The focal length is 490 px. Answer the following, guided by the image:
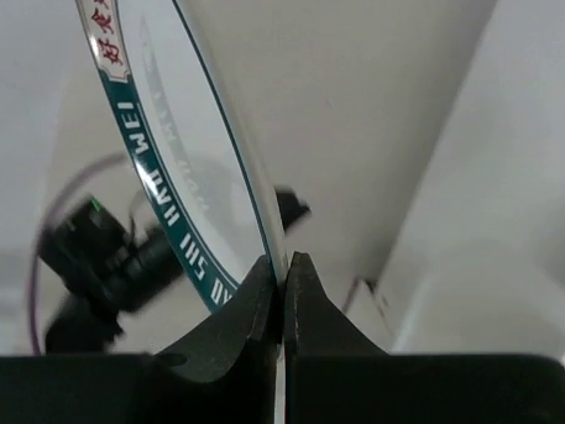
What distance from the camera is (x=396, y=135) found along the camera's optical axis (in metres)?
0.80

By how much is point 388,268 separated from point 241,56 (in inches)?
15.31

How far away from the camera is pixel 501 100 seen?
552 mm

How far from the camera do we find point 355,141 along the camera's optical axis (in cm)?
80.2

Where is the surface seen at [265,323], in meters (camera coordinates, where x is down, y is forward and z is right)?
(0.021, 0.092, -0.003)

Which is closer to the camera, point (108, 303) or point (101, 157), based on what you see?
point (108, 303)

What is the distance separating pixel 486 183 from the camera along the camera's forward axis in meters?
0.54

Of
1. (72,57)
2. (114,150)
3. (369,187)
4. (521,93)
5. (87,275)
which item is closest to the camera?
(87,275)

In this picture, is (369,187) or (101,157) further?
(369,187)

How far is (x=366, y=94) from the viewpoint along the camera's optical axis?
771 mm

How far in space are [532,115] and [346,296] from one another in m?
0.50

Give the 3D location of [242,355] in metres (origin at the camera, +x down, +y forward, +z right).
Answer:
(0.022, 0.075, -0.006)

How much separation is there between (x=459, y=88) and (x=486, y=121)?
10.2 cm

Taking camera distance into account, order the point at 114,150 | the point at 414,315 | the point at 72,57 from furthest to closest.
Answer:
1. the point at 114,150
2. the point at 72,57
3. the point at 414,315

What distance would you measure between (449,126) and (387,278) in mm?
239

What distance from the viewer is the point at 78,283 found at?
47.3 centimetres

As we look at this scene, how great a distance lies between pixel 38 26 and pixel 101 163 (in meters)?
0.20

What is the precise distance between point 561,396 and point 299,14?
2.453 ft

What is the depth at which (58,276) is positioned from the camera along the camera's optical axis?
0.48 metres

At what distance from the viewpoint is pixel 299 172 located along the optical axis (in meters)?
0.81

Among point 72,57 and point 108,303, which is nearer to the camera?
point 108,303

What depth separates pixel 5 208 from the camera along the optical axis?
76.2 cm

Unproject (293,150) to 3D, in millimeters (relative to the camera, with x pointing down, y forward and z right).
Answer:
(-101, 797, 19)
